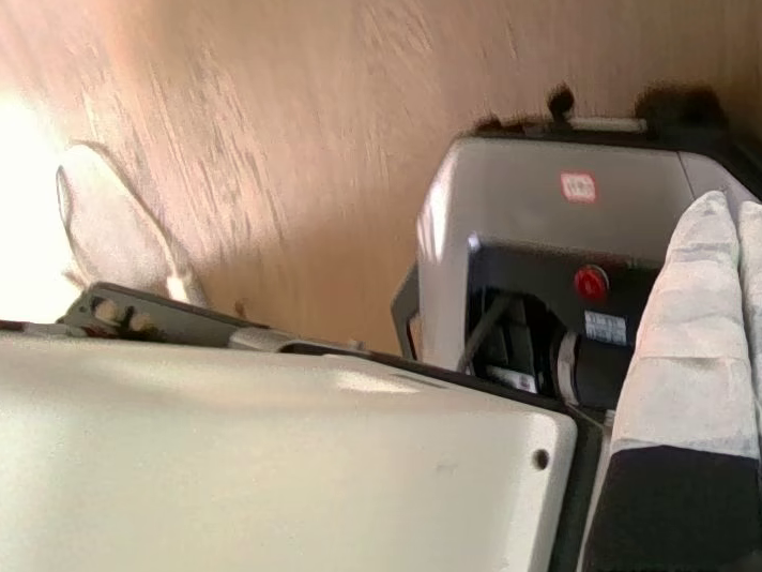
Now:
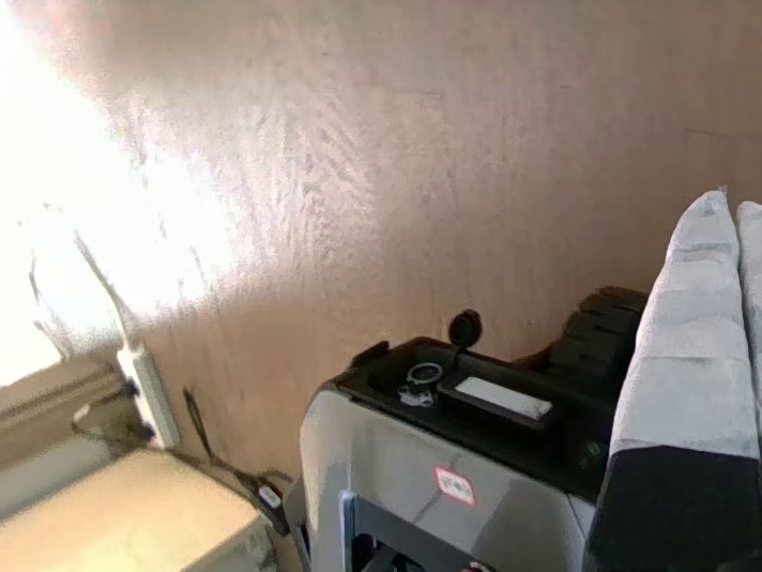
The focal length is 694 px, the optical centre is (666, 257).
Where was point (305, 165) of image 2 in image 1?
[371, 65]
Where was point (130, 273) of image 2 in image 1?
[185, 211]
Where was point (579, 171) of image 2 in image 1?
[626, 22]
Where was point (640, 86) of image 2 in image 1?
out of view
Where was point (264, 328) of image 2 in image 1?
[326, 235]
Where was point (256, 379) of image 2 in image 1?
[315, 291]
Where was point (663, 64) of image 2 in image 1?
out of view
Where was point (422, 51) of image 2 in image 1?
out of view
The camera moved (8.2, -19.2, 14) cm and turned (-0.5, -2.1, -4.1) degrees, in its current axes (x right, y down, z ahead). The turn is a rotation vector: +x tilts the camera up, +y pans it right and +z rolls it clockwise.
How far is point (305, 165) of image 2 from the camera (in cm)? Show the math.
Match in image 1: (371, 65)
Lens distortion: small
Corrected for the turn = (371, 65) rotated by (0.5, 2.1, 4.1) degrees = (414, 42)
Shift in y = 42 - 165 = -123 px
Pixels from centre = 42 - 257 = -215 px
Depth = (focal length · move down - pixels from centre · move ahead) / shift = (694 · (-19.2) - (-215) · 14) / (-123) = (-13324.8 - (-3010)) / (-123) = -10314.8 / (-123) = 83.9 cm
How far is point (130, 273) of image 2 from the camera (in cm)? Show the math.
Match in image 1: (185, 211)
Lens distortion: small
Corrected for the turn = (185, 211) rotated by (0.5, 2.1, 4.1) degrees = (226, 174)
Shift in y = 174 - 273 = -99 px
Pixels from centre = 174 - 257 = -83 px
Depth = (focal length · move down - pixels from centre · move ahead) / shift = (694 · (-19.2) - (-83) · 14) / (-99) = (-13324.8 - (-1162)) / (-99) = -12162.8 / (-99) = 122.9 cm
